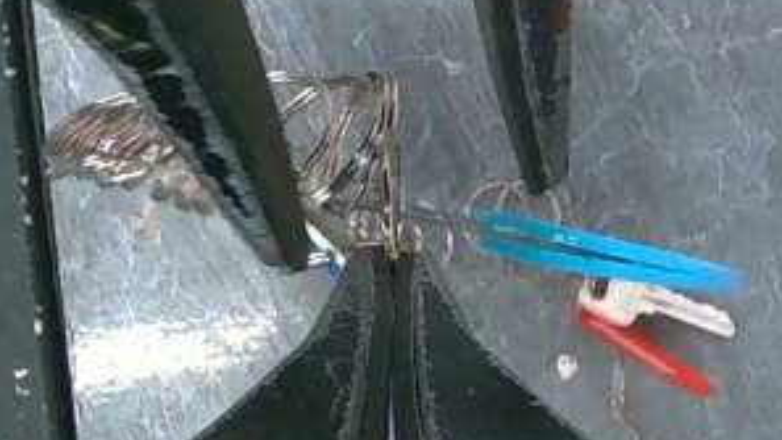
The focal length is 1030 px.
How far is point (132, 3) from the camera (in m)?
0.092
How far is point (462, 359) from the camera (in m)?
0.104
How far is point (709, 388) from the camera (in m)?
0.317
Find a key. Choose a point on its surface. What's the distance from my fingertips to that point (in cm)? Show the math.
Where the fingertips would meet: at (395, 281), depth: about 14.9 cm
Key: at (620, 304), depth: about 31.5 cm
Forward = object depth - fingertip depth = 31.5 - 14.9 = 16.6 cm
Right of the fingertips: about 6.6 cm
Down from the fingertips: about 3.0 cm
Distance = sqrt(forward^2 + right^2 + down^2) = sqrt(16.6^2 + 6.6^2 + 3.0^2) = 18.1 cm
